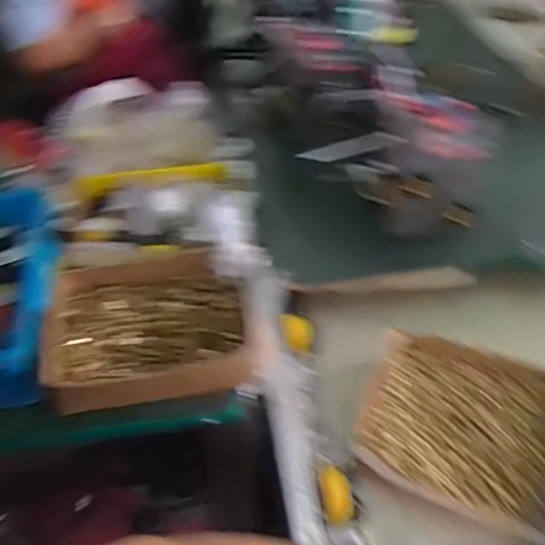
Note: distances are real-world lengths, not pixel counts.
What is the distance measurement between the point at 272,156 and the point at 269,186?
54 mm

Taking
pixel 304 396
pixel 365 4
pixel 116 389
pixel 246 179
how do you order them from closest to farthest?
pixel 116 389
pixel 304 396
pixel 246 179
pixel 365 4

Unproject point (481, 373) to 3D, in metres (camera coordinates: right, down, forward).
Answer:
(0.251, 0.120, 0.687)

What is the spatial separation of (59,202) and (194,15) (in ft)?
2.32

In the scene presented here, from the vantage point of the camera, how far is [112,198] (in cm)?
80.4

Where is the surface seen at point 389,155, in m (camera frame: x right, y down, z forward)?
(0.146, -0.146, 0.715)

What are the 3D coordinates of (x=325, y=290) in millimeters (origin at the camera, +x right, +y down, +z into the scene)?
(68, 23, 738)

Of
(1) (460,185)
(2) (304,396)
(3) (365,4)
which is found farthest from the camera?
(3) (365,4)

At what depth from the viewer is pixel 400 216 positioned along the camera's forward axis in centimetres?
76.6

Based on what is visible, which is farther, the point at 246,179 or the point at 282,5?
the point at 282,5

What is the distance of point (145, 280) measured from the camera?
2.231 feet

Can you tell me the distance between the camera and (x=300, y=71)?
36.05 inches

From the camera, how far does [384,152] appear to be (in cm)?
71.3

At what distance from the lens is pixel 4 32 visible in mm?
1175

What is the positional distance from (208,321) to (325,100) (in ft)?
1.54

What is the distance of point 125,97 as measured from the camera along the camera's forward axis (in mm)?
978

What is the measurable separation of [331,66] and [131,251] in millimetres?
458

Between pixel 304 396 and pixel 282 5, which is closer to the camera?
pixel 304 396

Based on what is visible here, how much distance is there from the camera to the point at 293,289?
727 mm

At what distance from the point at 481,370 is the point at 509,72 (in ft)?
2.29

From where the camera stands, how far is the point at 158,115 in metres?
0.91

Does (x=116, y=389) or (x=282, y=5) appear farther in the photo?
(x=282, y=5)

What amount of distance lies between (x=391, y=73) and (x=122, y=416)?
0.57 m
